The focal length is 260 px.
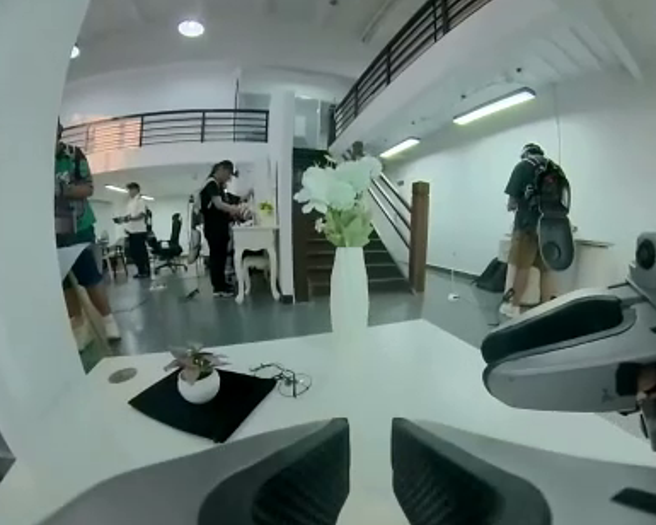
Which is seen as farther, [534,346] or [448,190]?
[448,190]

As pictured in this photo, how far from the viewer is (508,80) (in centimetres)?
223.6

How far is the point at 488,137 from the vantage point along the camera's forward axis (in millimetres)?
3026

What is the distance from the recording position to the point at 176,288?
3.41m

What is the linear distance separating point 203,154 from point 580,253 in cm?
669.0

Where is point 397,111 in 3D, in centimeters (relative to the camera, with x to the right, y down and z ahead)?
(90.3, -211.0, 326.0)

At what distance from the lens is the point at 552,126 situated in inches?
83.52

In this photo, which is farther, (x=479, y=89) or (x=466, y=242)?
(x=466, y=242)

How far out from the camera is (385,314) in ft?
7.09

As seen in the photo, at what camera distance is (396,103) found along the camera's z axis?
3083 millimetres

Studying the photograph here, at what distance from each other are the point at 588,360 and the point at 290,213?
2.47 m

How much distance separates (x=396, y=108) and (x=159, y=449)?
382.6 cm

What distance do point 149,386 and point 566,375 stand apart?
54.3cm

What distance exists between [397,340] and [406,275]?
2649mm

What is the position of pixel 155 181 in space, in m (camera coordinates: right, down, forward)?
(-3.890, -1.867, 5.365)

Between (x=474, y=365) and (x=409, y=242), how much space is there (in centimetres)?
263.1

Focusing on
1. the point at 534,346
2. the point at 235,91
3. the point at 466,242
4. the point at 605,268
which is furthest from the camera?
the point at 235,91

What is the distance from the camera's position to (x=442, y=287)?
3.04 meters

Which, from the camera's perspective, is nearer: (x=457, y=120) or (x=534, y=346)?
(x=534, y=346)

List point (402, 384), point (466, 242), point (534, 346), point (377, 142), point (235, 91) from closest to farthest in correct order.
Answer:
point (534, 346) → point (402, 384) → point (466, 242) → point (377, 142) → point (235, 91)

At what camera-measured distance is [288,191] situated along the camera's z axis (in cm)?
242.5

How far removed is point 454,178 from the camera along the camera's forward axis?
3.69 m

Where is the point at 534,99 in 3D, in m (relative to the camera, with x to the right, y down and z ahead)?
(2.388, -2.077, 2.299)
